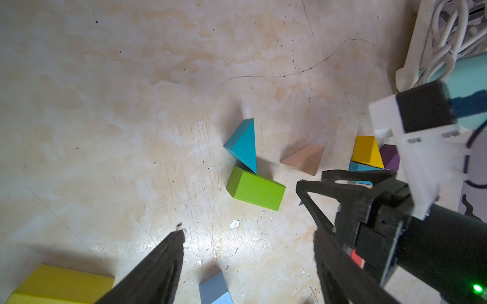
(1) If I put my fingers on the right side of the purple block seen at [389, 154], from the camera's view, are they between the purple block seen at [389, 154] and the wood block seen at [251, 188]?
Solution: No.
(2) Which side of the purple block seen at [389, 154], left or right in the camera view, faces away from the wood block seen at [251, 188]?
Solution: Right.
